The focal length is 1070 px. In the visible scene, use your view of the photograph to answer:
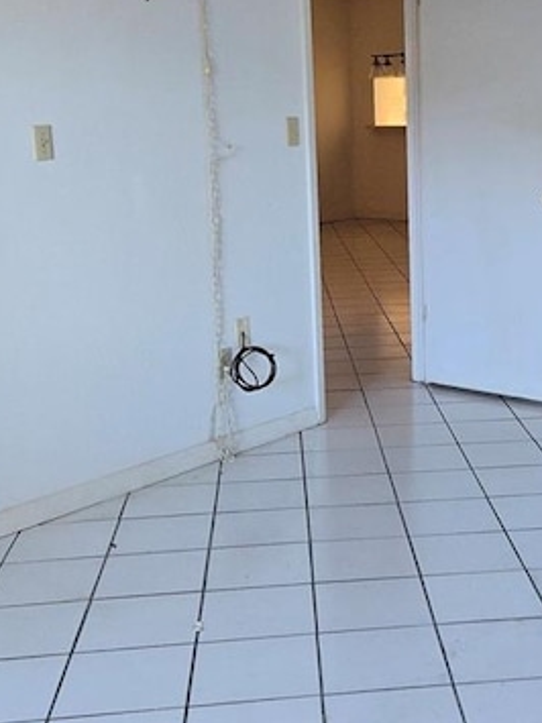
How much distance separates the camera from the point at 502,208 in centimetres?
445

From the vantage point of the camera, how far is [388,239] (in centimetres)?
948

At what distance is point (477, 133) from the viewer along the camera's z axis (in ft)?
14.7

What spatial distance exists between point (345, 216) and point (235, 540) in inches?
310

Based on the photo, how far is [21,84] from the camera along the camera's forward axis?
10.8 ft

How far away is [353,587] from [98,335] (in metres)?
1.24

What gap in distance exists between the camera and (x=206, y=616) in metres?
2.89

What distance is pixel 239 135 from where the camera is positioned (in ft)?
13.0

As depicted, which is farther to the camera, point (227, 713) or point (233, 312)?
point (233, 312)

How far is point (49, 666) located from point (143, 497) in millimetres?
1092

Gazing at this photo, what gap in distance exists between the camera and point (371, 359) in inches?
216

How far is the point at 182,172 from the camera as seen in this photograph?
377 cm

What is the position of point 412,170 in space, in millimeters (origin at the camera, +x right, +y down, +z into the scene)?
(638, -866, 4719)

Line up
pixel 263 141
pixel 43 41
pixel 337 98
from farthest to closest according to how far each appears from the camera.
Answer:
1. pixel 337 98
2. pixel 263 141
3. pixel 43 41

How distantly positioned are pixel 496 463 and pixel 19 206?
1.87 m

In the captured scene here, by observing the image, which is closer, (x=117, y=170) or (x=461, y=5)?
(x=117, y=170)

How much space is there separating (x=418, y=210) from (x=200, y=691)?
279 centimetres

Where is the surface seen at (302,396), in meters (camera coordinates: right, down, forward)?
(0.13, 0.13, 4.38)

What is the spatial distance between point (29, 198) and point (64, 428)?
753mm

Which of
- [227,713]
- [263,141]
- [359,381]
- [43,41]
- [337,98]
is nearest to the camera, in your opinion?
[227,713]

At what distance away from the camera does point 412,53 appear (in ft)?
15.2

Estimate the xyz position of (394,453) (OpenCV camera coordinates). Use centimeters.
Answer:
(47, 34, 405)

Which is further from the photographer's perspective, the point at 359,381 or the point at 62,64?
the point at 359,381
